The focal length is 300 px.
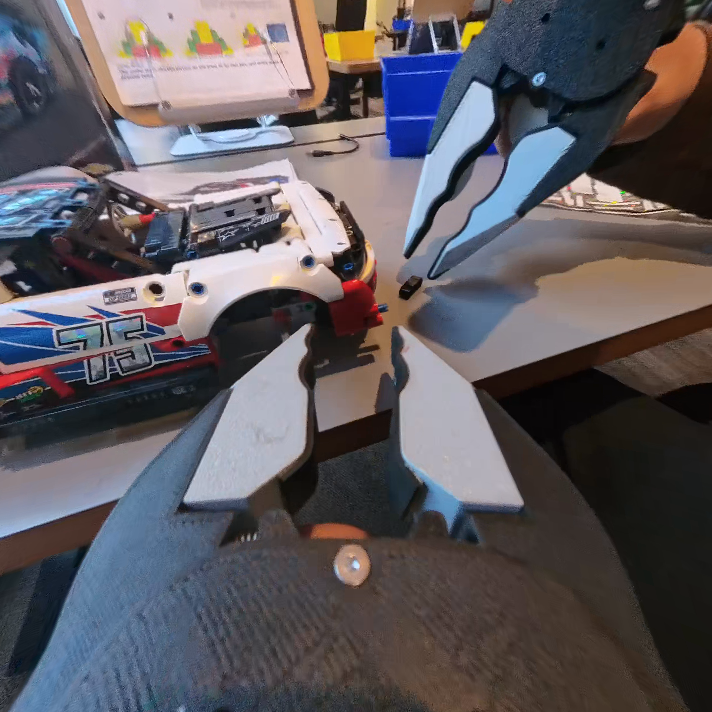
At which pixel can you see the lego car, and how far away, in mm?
[161, 300], 129 mm

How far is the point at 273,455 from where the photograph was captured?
72mm

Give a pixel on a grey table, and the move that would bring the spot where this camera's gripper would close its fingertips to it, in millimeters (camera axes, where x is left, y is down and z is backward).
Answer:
(500, 308), offset (-102, -19, -58)

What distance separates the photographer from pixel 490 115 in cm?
17.1

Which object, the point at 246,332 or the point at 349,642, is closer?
the point at 349,642

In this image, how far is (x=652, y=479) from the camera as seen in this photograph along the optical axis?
0.217m

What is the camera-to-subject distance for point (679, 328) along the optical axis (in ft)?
0.691

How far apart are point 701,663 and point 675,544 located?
5.7 centimetres

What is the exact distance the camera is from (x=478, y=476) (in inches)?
2.68

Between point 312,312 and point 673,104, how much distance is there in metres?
0.247

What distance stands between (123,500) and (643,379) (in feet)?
4.358

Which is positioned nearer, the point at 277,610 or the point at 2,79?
the point at 277,610

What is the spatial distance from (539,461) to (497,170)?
1.518 ft

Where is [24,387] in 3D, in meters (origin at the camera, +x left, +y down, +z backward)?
(0.138, 0.013, -0.124)

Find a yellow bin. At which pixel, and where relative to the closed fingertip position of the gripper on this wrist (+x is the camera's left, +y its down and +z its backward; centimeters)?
(349,44), offset (3.5, -160.6, -140.3)

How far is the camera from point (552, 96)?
6.16 inches

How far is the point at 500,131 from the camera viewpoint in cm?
19.9

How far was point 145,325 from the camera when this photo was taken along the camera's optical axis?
128 mm

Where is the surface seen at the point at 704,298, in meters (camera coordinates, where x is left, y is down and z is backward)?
(-0.241, -0.040, -0.207)

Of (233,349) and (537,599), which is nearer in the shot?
(537,599)
